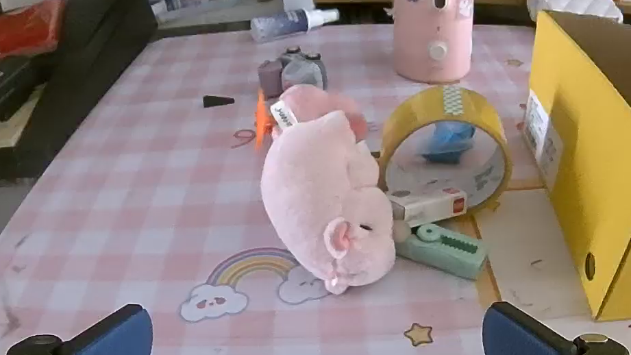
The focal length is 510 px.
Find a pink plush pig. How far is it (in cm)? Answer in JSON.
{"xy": [324, 191], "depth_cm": 29.3}
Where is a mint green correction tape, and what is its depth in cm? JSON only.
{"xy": [444, 250], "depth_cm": 30.7}
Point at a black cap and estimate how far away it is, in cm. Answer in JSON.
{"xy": [218, 102], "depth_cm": 51.3}
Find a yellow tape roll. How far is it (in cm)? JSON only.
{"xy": [444, 142], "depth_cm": 40.0}
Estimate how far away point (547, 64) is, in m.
0.359
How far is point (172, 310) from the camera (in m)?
0.301
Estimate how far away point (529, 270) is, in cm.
30.8
